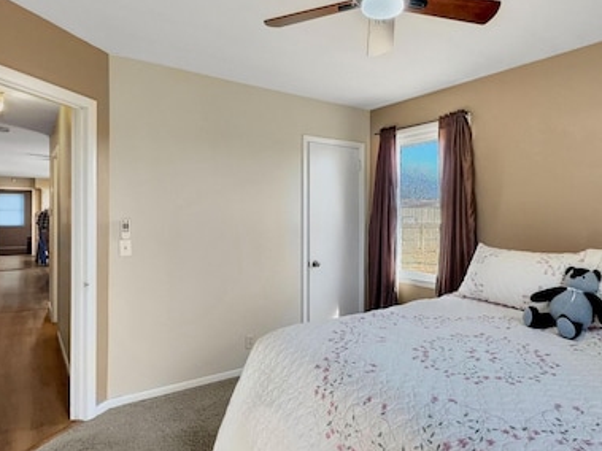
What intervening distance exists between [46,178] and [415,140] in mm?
10980

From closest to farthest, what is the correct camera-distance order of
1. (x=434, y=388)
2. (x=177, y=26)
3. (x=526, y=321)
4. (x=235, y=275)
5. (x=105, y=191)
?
(x=434, y=388) → (x=526, y=321) → (x=177, y=26) → (x=105, y=191) → (x=235, y=275)

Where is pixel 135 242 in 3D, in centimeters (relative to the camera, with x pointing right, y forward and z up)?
(-114, 314, -10)

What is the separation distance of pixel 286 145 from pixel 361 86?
837mm

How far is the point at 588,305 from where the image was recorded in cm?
183

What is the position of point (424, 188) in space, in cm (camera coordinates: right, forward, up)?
(115, 371, 35)

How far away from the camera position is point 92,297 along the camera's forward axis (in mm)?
2922

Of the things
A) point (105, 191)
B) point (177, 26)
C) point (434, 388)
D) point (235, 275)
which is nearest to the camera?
point (434, 388)

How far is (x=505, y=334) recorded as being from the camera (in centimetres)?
187

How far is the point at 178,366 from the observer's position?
3.33 meters

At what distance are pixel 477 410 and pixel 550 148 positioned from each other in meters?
2.18

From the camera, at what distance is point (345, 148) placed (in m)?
4.10

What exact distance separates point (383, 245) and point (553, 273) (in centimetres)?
186

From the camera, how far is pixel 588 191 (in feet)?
8.15

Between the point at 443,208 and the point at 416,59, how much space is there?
1215 mm

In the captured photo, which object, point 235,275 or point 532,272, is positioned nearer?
point 532,272

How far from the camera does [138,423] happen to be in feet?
9.31

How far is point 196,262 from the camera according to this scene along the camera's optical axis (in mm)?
3377

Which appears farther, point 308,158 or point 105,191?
point 308,158

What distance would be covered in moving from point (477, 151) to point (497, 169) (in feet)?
0.78

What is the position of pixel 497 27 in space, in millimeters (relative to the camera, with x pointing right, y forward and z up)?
(1148, 2248, 1150)

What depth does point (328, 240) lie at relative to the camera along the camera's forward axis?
13.3ft

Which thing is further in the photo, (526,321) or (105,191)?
(105,191)
